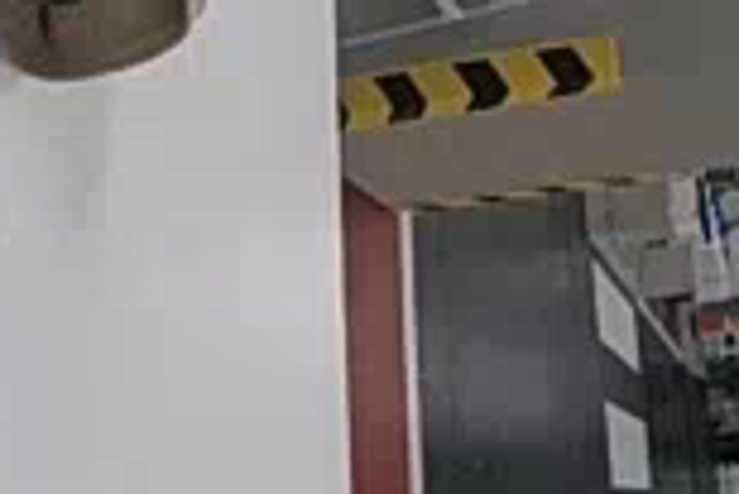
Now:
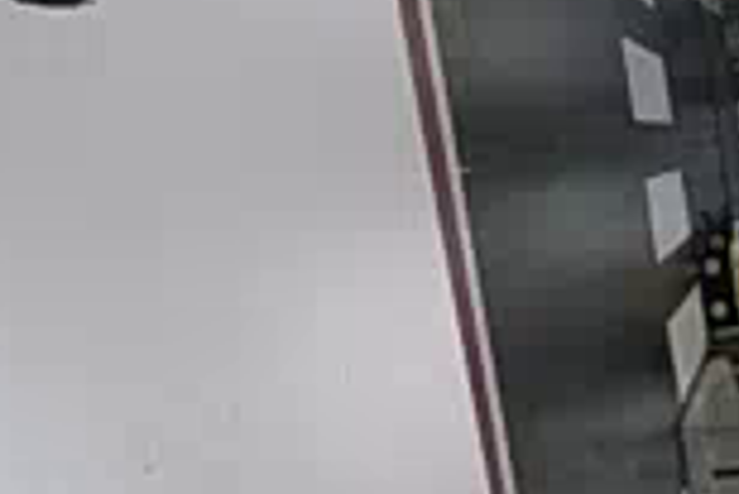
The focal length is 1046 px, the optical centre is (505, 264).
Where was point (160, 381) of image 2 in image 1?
out of view
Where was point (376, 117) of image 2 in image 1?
out of view
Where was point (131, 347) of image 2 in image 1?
out of view
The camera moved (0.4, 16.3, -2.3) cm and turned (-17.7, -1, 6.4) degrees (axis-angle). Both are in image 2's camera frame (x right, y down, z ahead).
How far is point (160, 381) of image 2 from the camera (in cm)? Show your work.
Same point in image 1: out of view, so can't triangulate
Estimated depth ≈ 36.0 cm
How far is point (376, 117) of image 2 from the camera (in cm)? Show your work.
Same point in image 1: out of view, so can't triangulate
Estimated depth ≈ 57.0 cm
